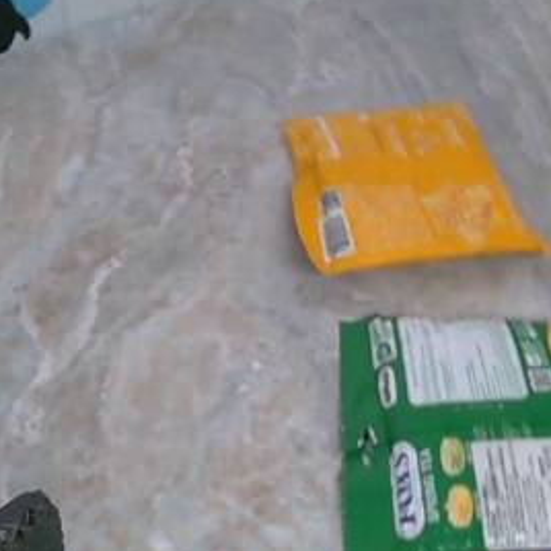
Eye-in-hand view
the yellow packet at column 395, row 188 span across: 0.125 metres.
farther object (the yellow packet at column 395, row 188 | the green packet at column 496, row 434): The yellow packet.
